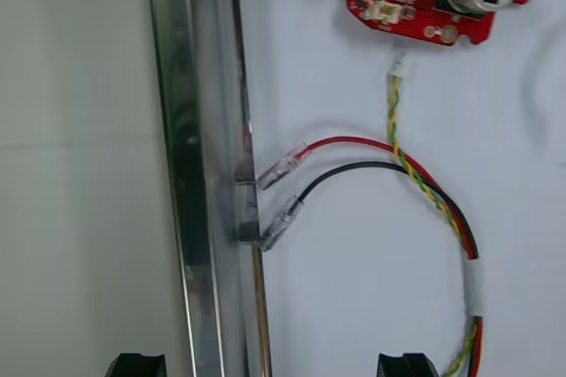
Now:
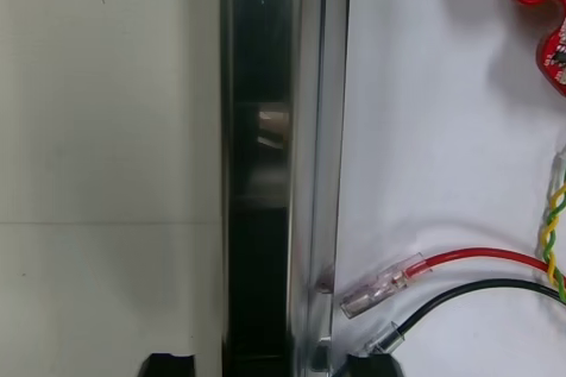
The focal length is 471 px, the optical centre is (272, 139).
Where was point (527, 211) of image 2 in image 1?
[375, 112]
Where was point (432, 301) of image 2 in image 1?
[319, 177]
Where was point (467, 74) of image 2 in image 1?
[319, 24]
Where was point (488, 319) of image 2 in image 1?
[363, 193]
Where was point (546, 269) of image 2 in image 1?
[392, 150]
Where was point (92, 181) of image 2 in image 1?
[94, 111]
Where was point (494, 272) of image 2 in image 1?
[360, 158]
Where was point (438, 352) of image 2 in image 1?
[332, 220]
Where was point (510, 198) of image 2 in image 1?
[362, 103]
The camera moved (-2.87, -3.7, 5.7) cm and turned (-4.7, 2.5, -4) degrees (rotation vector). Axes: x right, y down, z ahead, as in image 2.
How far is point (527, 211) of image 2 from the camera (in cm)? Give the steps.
In image 1: (375, 112)
Lens distortion: small
Corrected for the turn = (375, 112) rotated by (4.7, -2.5, 4) degrees = (357, 80)
Parallax in x = 357 - 527 = -170 px
Pixels from centre = 357 - 272 = 85 px
Depth = (focal length * move right - pixels from centre * move ahead) / parallax = (471 * (-2.87) - 85 * 5.7) / (-170) = (-1351.77 - 484.5) / (-170) = -1836.27 / (-170) = 10.8 cm
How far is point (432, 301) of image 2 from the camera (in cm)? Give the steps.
In image 1: (319, 177)
Lens distortion: small
Corrected for the turn = (319, 177) rotated by (4.7, -2.5, 4) degrees = (297, 141)
Parallax in y = 141 - 301 = -160 px
Pixels from centre = 141 - 139 = 2 px
Depth = (focal length * move down - pixels from centre * move ahead) / parallax = (471 * (-3.7) - 2 * 5.7) / (-160) = (-1742.7 - 11.4) / (-160) = -1754.1 / (-160) = 11.0 cm
